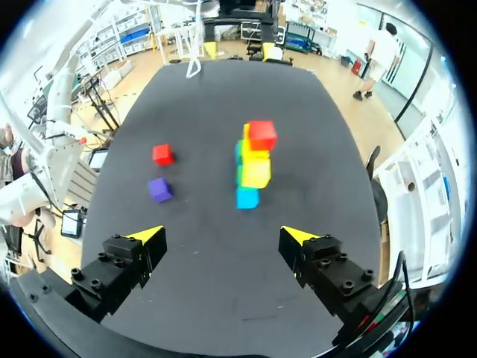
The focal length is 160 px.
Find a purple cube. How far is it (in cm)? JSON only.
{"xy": [159, 188], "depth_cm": 24.6}
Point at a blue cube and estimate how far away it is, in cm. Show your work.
Location: (247, 195)
Opposite edges: (236, 197), (258, 197)
Size in pixels = 258 − 236 = 22 px
Actual size ≈ 3.5 cm
Distance = focal length × actual size / size in pixels = 160 × 3.5 / 22 = 25.5 cm
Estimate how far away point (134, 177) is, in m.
0.290
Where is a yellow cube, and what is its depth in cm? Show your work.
Location: (256, 168)
Opposite edges: (255, 188), (257, 158)
Size in pixels = √((257 − 255)² + (188 − 158)²) = 30 px
Actual size ≈ 3.9 cm
Distance = focal length × actual size / size in pixels = 160 × 3.9 / 30 = 20.8 cm
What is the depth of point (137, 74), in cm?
208.5
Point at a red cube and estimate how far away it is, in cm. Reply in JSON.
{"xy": [262, 136], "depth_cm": 18.5}
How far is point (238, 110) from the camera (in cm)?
37.8
